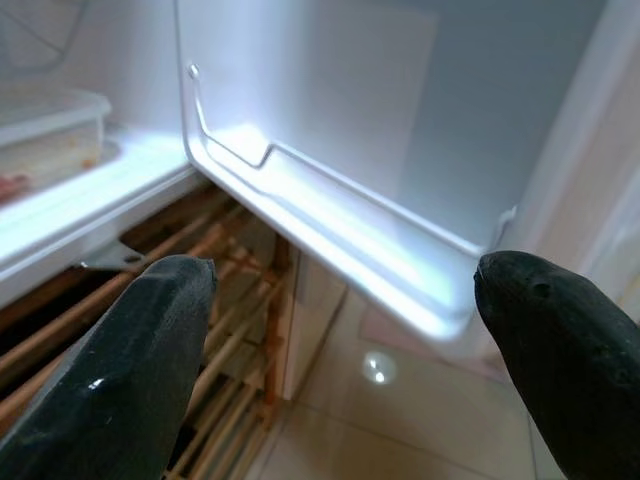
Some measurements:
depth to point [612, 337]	0.062 meters.
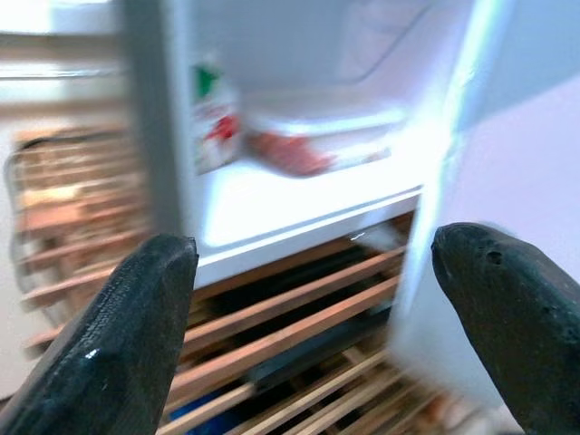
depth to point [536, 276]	0.067 meters.
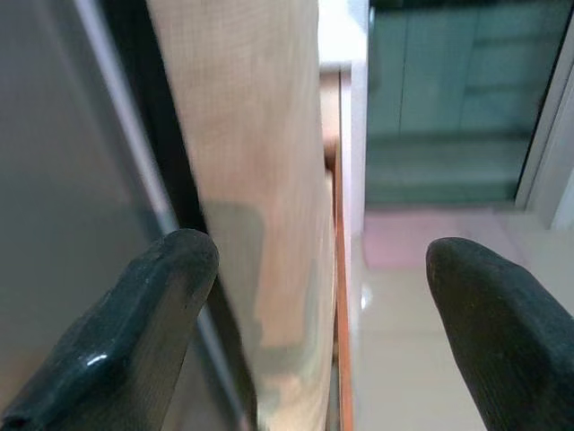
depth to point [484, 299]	0.072 meters.
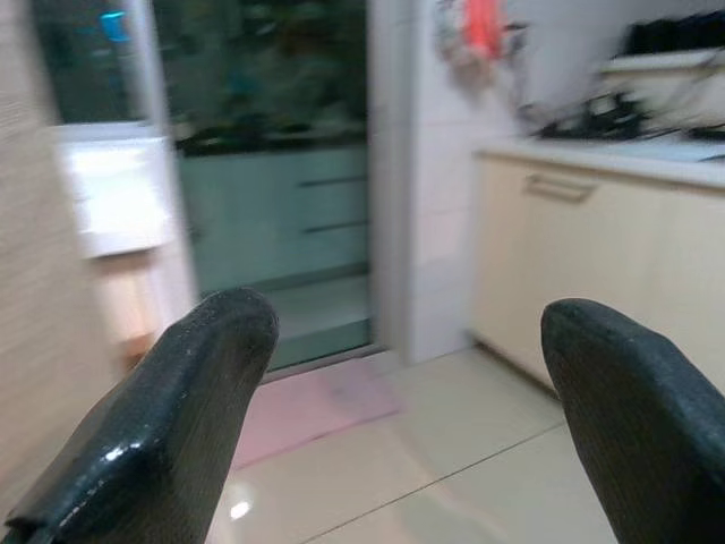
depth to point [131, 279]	0.603 meters.
